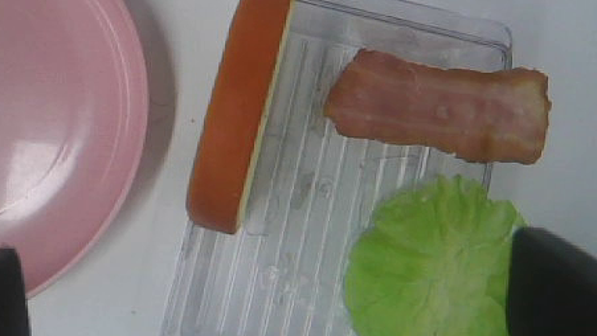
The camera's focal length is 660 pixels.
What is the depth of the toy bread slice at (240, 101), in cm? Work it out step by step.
Physical size ≈ 1.8 cm
Opposite edges: (212, 94), (264, 107)
Apparent size = √((264 - 212)² + (107 - 94)²) = 54 px
Depth = focal length × physical size / apparent size = 660 × 1.8 / 54 = 22.0 cm
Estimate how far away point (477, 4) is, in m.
0.367
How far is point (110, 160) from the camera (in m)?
0.335
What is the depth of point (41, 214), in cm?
34.0
